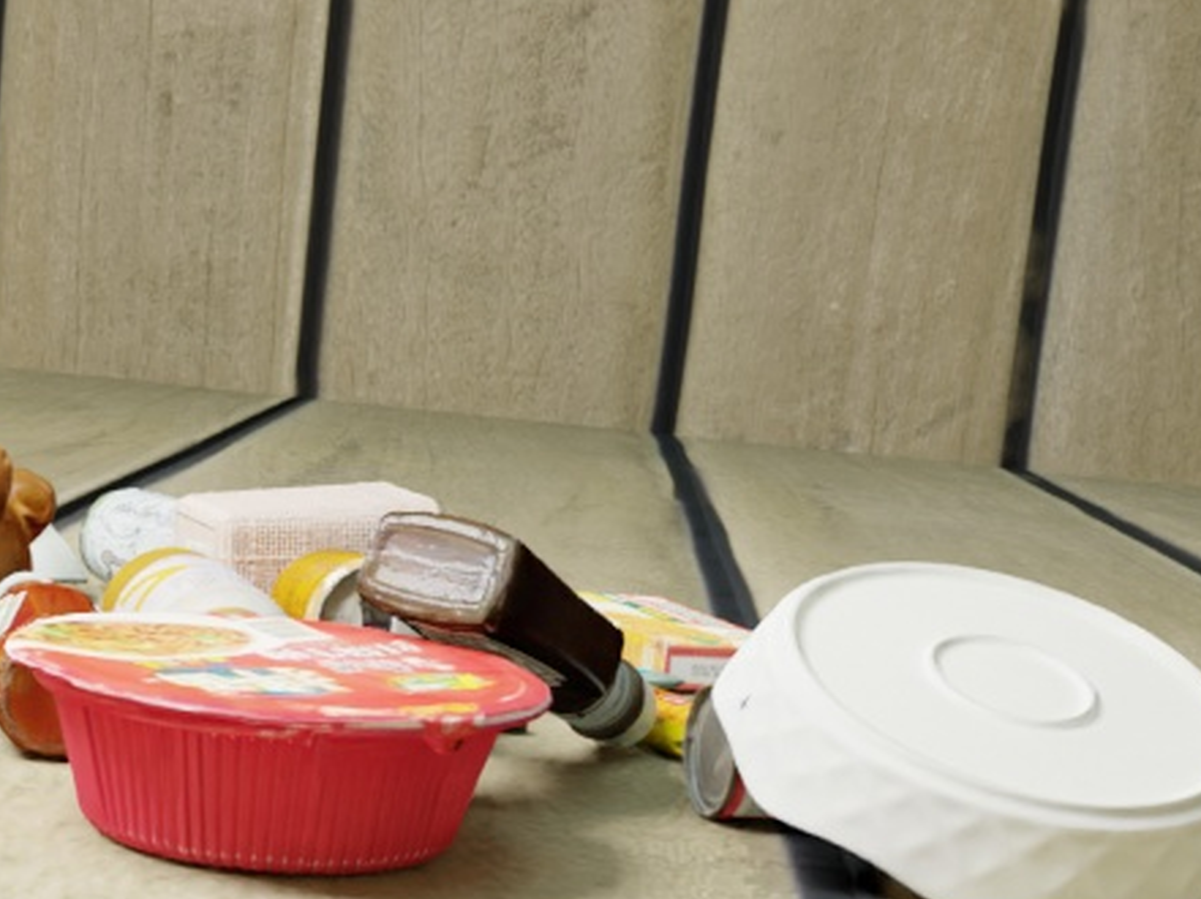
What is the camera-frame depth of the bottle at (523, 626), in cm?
101.9
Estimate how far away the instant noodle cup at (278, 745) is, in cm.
88.5
